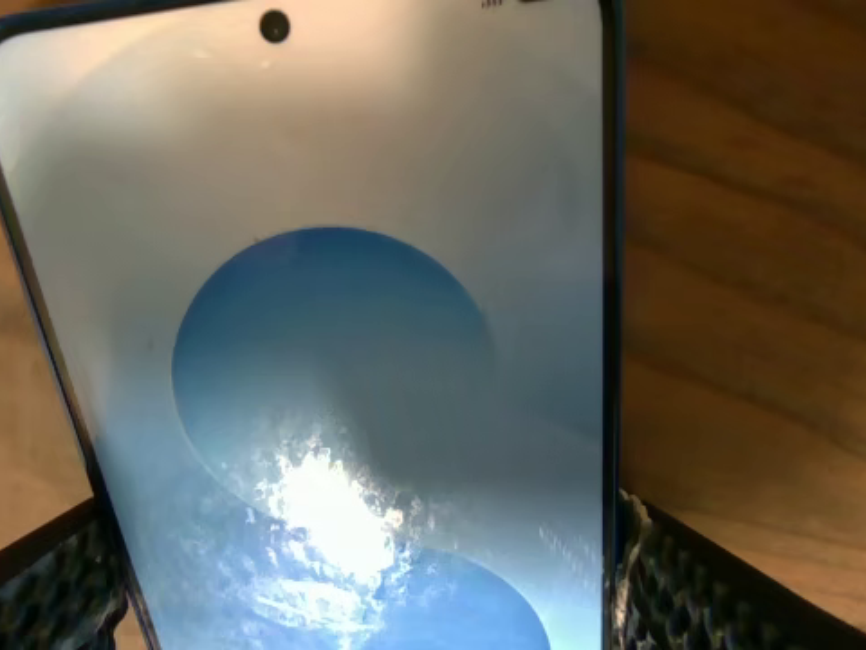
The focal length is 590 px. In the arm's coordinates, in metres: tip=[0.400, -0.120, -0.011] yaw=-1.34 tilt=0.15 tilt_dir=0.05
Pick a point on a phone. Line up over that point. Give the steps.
Phone: pixel (304, 177)
Where the gripper would land: (365, 532)
Gap right in the image ~ -0.007 m
Gap up in the image ~ 0.056 m
Image right, in the arm's axes = (cos(yaw), sin(yaw)) = (cos(-1.34), sin(-1.34)) = (0.229, -0.973)
Image up, in the arm's axes = (-sin(yaw), cos(yaw)) = (0.973, 0.229)
Move = gap right * image right + gap up * image up = -0.007 * (0.229, -0.973) + 0.056 * (0.973, 0.229) = (0.053, 0.020) m
Target = tip + move = (0.400, -0.120) + (0.053, 0.020) = (0.453, -0.100) m
Distance to move = sqrt(0.053**2 + 0.020**2) = 0.057 m
Lined up already (within 0.02 m)? 0.057 >= 0.02, so no
